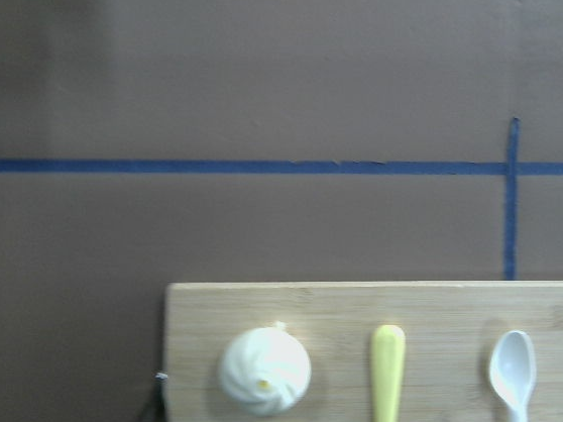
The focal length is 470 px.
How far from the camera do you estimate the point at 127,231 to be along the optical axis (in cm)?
34.6

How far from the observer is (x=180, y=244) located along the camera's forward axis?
0.347 m

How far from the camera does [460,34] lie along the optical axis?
35.6 cm

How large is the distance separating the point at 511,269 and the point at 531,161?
85 mm

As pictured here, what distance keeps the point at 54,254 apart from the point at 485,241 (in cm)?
32.0

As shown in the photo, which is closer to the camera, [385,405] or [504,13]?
[385,405]

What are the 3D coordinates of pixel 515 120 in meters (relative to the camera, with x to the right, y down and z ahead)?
(0.179, -0.069, 0.357)

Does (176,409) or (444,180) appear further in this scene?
(444,180)

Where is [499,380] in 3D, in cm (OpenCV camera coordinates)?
(16.1, 12.4, 33.6)

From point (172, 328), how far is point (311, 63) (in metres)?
0.218

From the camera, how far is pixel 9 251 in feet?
1.128

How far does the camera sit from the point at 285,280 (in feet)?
1.141

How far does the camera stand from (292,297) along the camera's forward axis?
33.5 centimetres

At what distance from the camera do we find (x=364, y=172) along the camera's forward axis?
35.3 cm

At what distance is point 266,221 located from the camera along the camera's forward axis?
34.9 cm

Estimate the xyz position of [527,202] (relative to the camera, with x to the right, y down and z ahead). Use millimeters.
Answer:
(189, -7, 355)

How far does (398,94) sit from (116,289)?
0.254 meters

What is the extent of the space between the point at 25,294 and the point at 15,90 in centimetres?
14.7

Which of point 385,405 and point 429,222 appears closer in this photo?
point 385,405

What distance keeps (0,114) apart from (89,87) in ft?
0.217

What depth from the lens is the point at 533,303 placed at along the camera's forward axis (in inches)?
13.36
